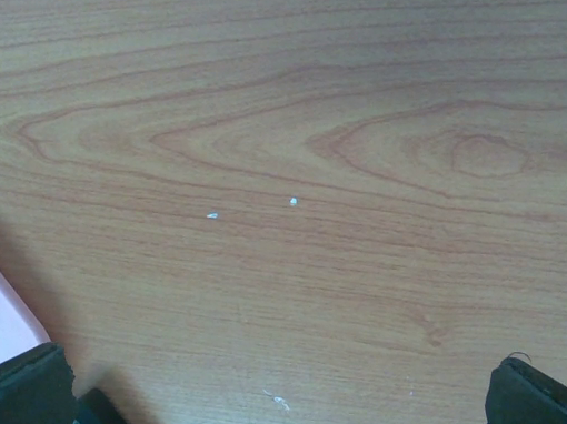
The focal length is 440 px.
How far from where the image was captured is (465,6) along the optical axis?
0.174 metres

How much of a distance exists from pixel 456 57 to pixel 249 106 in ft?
0.281

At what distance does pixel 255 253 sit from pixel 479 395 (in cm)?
10.6

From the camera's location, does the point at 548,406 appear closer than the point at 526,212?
Yes

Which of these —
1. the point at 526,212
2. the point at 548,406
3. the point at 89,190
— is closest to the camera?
the point at 548,406

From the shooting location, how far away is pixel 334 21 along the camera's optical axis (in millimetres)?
182

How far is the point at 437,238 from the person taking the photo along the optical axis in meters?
0.174

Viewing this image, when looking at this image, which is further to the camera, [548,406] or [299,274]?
[299,274]

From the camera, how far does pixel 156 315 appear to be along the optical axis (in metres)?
0.191

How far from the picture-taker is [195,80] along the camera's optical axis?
191 mm

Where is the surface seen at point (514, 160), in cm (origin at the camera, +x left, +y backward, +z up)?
(-9.0, -17.0, 2.0)

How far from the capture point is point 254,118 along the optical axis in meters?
0.186

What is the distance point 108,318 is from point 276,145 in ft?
0.354

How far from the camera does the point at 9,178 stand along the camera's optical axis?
20.4 cm

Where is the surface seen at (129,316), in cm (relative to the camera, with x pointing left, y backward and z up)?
(6.9, -19.3, -4.7)

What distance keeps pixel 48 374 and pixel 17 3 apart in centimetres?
19.7

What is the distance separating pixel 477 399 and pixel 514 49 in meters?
0.138

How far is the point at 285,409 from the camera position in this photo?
0.181m

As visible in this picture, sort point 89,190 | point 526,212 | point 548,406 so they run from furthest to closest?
point 89,190 > point 526,212 > point 548,406

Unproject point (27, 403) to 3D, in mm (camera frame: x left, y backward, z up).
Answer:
(46, -75, -34)

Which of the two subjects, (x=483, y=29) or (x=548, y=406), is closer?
(x=548, y=406)

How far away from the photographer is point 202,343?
0.187 meters

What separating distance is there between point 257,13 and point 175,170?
0.249 feet
